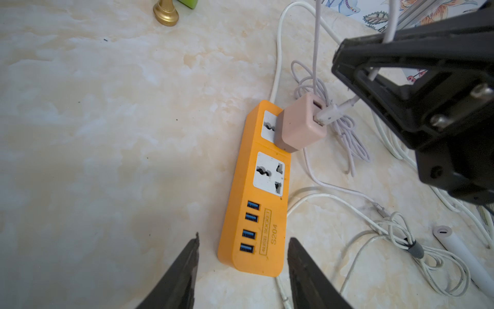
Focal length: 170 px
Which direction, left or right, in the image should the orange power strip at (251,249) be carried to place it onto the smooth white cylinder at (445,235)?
right
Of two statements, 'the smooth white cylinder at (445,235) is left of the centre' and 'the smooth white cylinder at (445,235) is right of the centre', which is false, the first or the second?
the first
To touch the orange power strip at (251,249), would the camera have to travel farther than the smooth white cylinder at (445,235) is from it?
no
